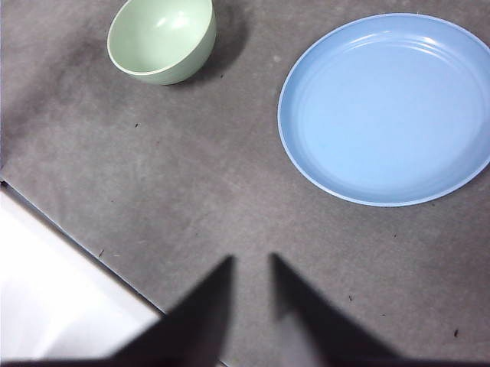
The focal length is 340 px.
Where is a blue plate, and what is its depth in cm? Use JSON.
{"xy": [387, 107], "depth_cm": 34.2}
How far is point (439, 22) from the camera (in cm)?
32.8
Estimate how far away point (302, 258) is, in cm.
32.1
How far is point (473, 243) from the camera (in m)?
0.285
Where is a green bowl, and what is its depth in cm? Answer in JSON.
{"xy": [162, 38], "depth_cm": 44.9}
